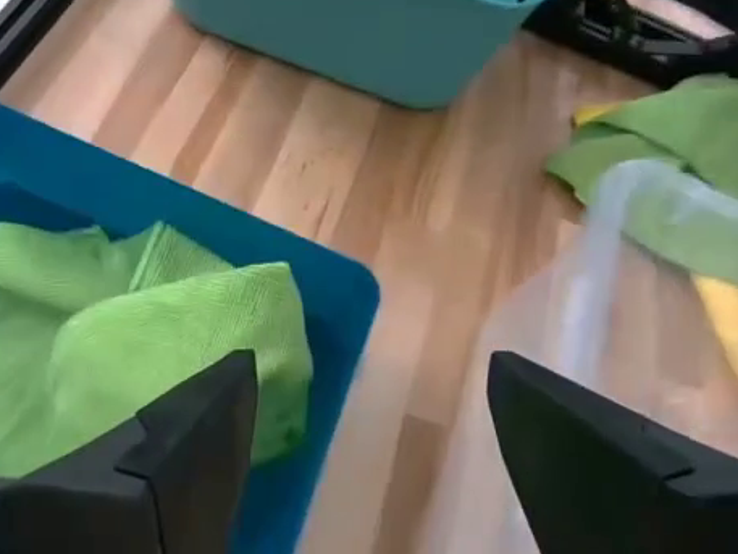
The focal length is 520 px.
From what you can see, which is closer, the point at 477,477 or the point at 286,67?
the point at 477,477

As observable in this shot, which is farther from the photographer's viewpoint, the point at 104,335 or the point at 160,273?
the point at 160,273

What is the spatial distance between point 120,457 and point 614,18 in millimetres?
598

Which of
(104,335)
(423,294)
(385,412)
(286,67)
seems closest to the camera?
(104,335)

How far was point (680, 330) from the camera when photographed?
34.2 centimetres

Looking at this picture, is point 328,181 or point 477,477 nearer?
point 477,477

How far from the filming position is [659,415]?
14.93 inches

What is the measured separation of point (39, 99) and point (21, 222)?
94mm

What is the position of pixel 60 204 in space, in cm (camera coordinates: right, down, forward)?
(-19.0, -4.5, 30.8)

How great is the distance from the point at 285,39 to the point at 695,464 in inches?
15.18

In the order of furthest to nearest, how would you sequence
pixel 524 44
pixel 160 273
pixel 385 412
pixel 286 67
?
pixel 524 44 > pixel 286 67 > pixel 385 412 > pixel 160 273

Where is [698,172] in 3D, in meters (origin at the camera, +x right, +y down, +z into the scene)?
(0.272, -0.087, 0.453)

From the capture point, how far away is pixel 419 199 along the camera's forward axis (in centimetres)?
39.7

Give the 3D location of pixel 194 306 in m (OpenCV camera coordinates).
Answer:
(-0.080, 0.013, 0.233)

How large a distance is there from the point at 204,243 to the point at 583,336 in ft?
0.665

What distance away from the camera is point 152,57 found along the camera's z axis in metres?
0.378

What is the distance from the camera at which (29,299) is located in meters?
0.262

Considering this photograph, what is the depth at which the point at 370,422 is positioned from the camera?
1.040 feet

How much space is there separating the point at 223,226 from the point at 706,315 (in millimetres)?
287

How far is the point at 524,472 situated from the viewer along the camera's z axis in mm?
91

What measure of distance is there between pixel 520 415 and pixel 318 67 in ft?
1.199

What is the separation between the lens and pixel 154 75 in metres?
0.371

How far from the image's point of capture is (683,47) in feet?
1.719
